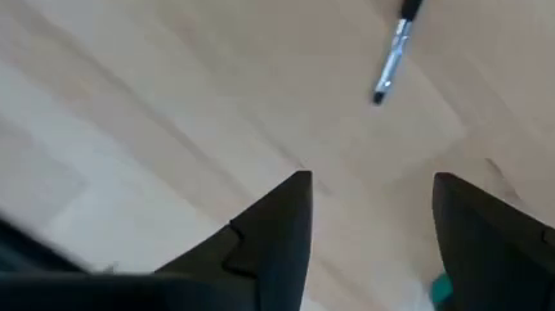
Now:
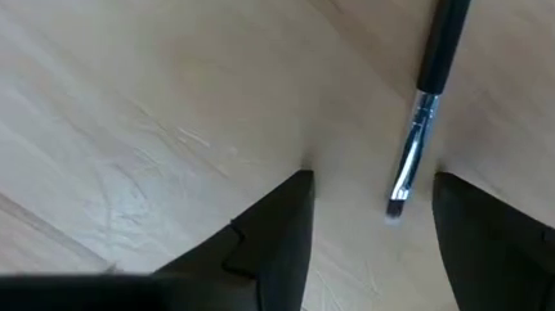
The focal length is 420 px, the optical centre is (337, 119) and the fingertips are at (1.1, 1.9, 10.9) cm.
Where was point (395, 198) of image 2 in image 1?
[378, 90]
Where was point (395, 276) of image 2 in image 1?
[374, 143]
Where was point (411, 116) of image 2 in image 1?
[392, 35]
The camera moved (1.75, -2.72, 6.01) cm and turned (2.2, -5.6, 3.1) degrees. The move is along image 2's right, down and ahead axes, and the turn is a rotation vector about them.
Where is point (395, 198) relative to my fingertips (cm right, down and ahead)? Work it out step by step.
Match in image 1: (378, 90)
Lens distortion: small
Corrected for the turn = (378, 90) rotated by (-2.2, 5.6, -3.1) degrees = (419, 103)
Shift in y = 103 − 198 = -95 px
Pixels from centre = 103 − 119 = -16 px
Depth = (focal length × move down − pixels from centre × move ahead) / shift = (420 × (-2.72) − (-16) × 6.01) / (-95) = (-1142.4 − (-96.16)) / (-95) = -1046.24 / (-95) = 11.0 cm
Right of the camera = (x − centre x) × depth / focal length = (395 − 337) × 11.0 / 420 = 1.5 cm
Down from the camera = (y − centre y) × depth / focal length = (198 − 119) × 11.0 / 420 = 2.1 cm
Offset = (right, down, depth) − fingertips = (1.5, 2.1, 11.0) − (1.1, 1.9, 10.9) = (0.4, 0.2, 0.1) cm
Is that point where the fingertips would close? yes
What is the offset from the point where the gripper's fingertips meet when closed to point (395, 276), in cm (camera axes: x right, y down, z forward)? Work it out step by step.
Match in image 1: (374, 143)
Lens distortion: small
Corrected for the turn = (374, 143) rotated by (-2.2, 5.6, -3.1) degrees = (418, 156)
Shift in y = 156 − 276 = -120 px
Pixels from centre = 156 − 119 = 37 px
Depth = (focal length × move down − pixels from centre × move ahead) / shift = (420 × (-2.72) − 37 × 6.01) / (-120) = (-1142.4 − 222.37) / (-120) = -1364.77 / (-120) = 11.4 cm
Right of the camera = (x − centre x) × depth / focal length = (395 − 337) × 11.4 / 420 = 1.6 cm
Down from the camera = (y − centre y) × depth / focal length = (276 − 119) × 11.4 / 420 = 4.3 cm
Offset = (right, down, depth) − fingertips = (1.6, 4.3, 11.4) − (1.1, 1.9, 10.9) = (0.5, 2.4, 0.5) cm
Is that point where the fingertips would close? no
